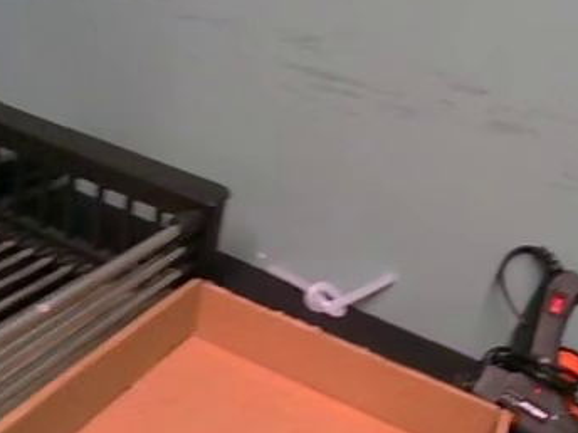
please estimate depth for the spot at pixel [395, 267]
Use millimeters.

467

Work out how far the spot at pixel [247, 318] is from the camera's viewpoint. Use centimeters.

40.3

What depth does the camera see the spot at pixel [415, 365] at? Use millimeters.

439

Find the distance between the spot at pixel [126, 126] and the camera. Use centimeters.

54.4

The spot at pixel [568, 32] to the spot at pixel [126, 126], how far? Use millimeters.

336

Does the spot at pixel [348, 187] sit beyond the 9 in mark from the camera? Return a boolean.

true

